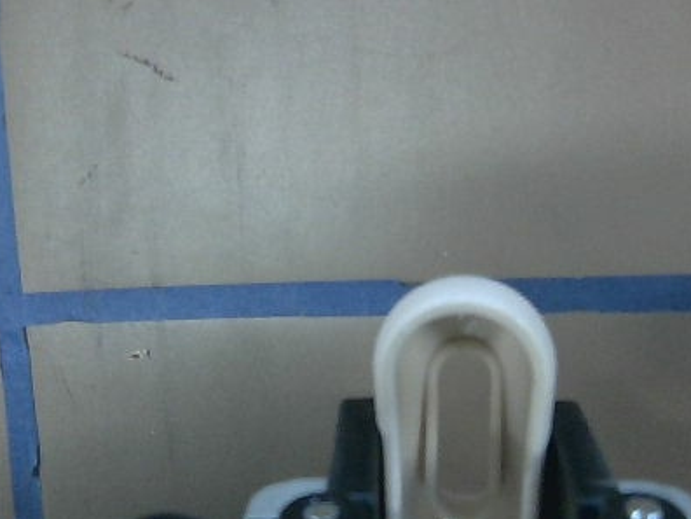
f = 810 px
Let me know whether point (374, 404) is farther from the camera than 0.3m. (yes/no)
No.
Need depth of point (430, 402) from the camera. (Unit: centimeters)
The camera is 14.5cm from point (430, 402).
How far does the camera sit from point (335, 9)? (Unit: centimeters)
The camera is 21.6cm from point (335, 9).
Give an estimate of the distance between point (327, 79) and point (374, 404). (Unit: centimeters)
I'd say 10.3cm.
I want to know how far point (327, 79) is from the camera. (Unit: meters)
Around 0.217m.
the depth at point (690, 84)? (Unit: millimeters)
Depth: 194mm.
